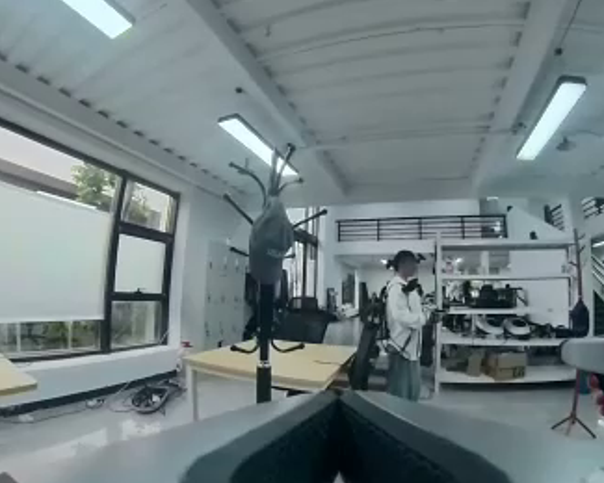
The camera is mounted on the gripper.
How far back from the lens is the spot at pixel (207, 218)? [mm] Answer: That's 4254 mm.
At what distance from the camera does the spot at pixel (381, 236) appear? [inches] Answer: Estimated at 218.4 in.
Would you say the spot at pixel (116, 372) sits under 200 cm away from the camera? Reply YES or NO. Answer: NO.
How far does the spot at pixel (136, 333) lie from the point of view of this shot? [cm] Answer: About 339.8 cm.
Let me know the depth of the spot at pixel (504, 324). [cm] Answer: 296.9 cm, roughly.
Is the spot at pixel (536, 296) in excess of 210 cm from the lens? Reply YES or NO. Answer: YES.
